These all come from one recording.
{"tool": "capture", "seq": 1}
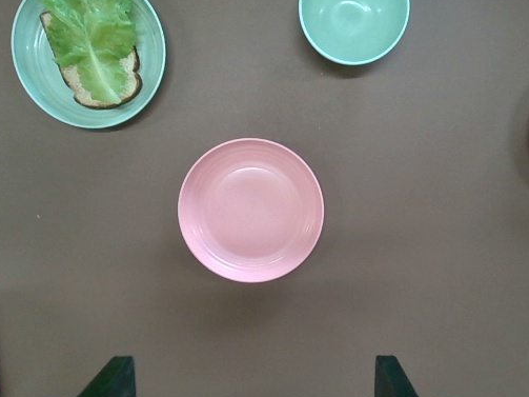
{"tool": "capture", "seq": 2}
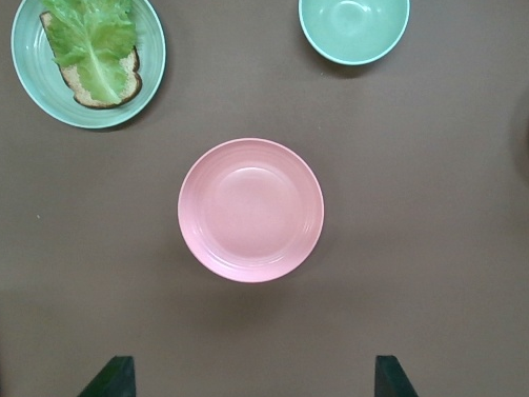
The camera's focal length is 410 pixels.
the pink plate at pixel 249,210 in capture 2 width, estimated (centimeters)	19.8
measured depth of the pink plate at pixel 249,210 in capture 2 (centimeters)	57.3
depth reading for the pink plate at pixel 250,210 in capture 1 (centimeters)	57.3
